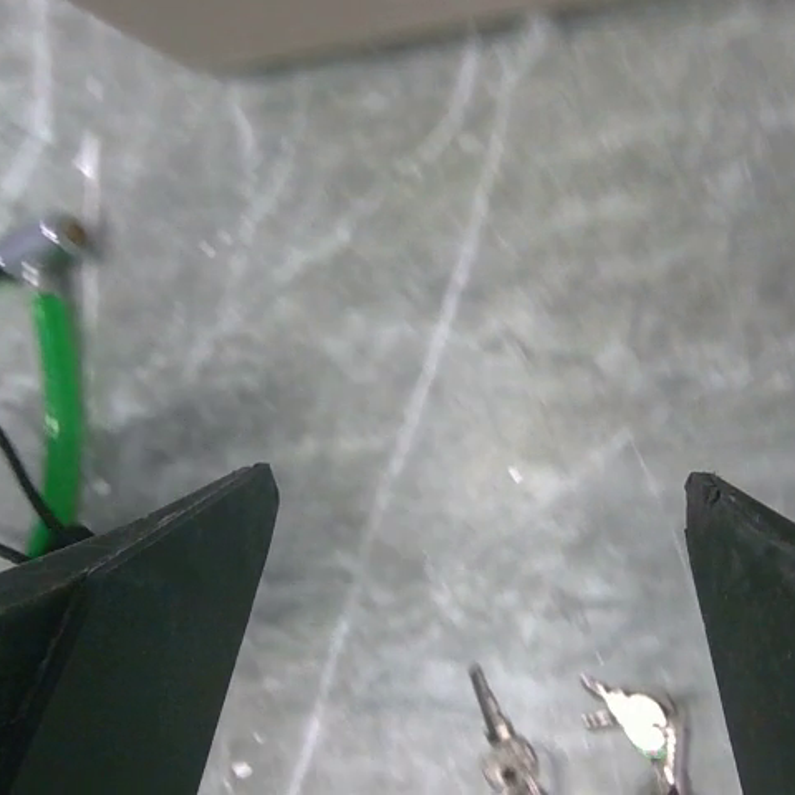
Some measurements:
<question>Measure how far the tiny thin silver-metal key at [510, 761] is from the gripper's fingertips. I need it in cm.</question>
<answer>16.5 cm</answer>
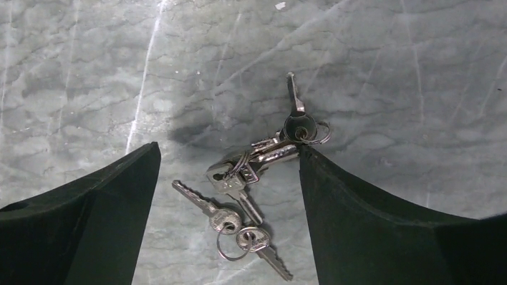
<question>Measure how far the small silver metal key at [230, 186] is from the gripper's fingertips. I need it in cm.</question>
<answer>2.5 cm</answer>
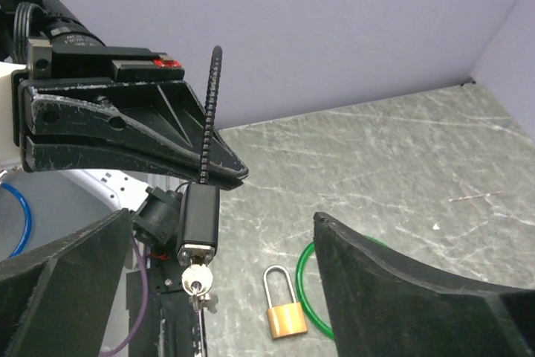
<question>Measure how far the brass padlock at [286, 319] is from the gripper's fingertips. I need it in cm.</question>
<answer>42.1 cm</answer>
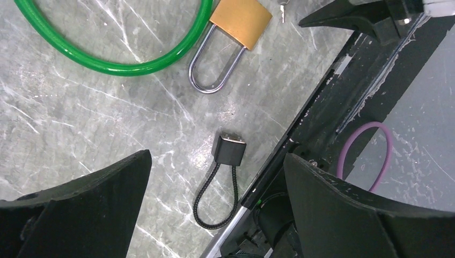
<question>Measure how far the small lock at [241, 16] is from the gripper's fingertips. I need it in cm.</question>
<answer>16.7 cm</answer>
